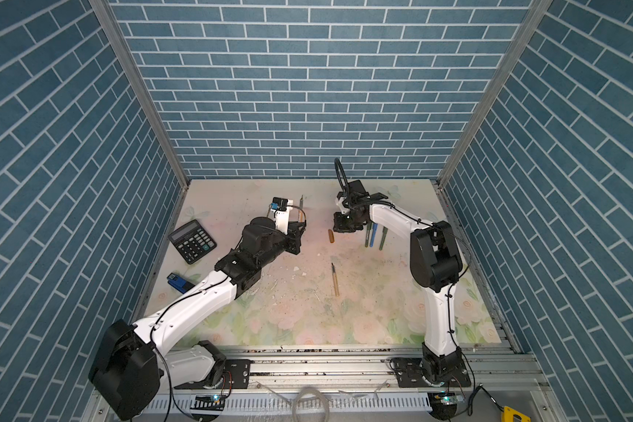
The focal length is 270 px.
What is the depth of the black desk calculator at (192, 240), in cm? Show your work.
Endpoints: (178, 251), (205, 230)
Physical size ~ 12.0 cm
Size in the image = sqrt((205 - 178)**2 + (251 - 230)**2) = 34 px
Depth = focal length * physical size / size in the image = 270 * 12.0 / 34 = 95.3 cm
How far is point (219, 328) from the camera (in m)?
0.84
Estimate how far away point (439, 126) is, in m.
1.06
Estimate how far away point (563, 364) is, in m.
0.70
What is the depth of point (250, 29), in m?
0.80
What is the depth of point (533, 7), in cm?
75.3
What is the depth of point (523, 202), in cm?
81.5
